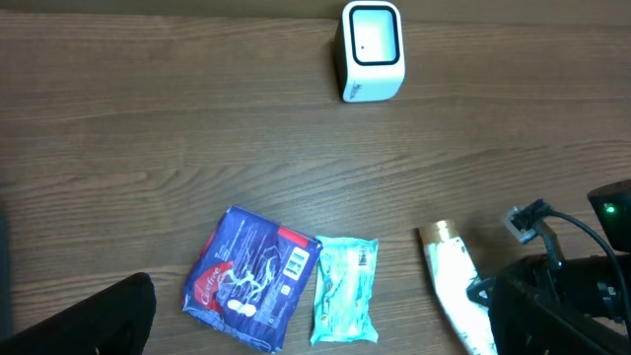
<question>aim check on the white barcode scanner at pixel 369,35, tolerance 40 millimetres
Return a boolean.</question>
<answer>false</answer>
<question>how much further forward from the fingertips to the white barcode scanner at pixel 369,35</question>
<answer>421 millimetres</answer>
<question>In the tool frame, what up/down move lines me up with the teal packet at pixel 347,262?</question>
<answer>down by 198 millimetres</answer>
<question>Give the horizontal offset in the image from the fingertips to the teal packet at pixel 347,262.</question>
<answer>right by 38 millimetres</answer>
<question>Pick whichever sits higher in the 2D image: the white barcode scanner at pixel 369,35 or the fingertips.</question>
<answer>the white barcode scanner at pixel 369,35</answer>
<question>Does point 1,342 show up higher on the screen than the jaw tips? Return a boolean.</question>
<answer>false</answer>
